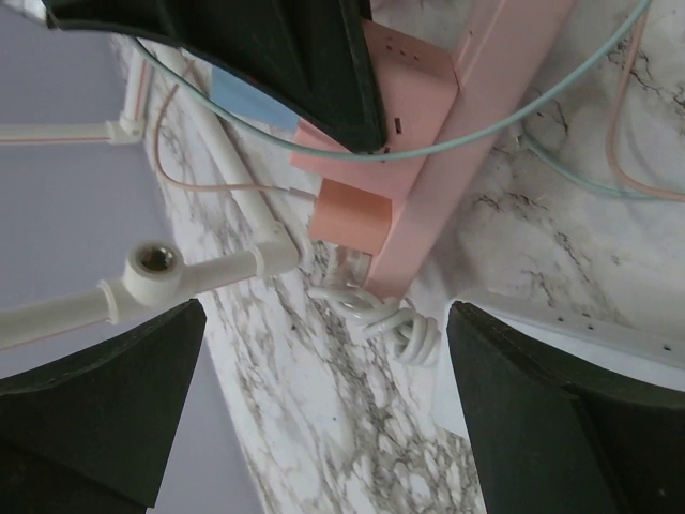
Estimate the camera's range to the spot at pixel (x=185, y=475). I need it in centimeters.
Roughly 57.5 cm.
From the camera's point of view, is the spot at pixel (x=595, y=358) or the spot at pixel (x=145, y=61) farther away?
The spot at pixel (x=145, y=61) sits farther back.
How far is the spot at pixel (x=127, y=334) from where the picture was taken? I need it in centimeters.
I'd estimate 11.0 cm.
Identify whichever of the spot at pixel (x=336, y=349) and the spot at pixel (x=437, y=149) lies farther from the camera.
The spot at pixel (x=336, y=349) is more distant.
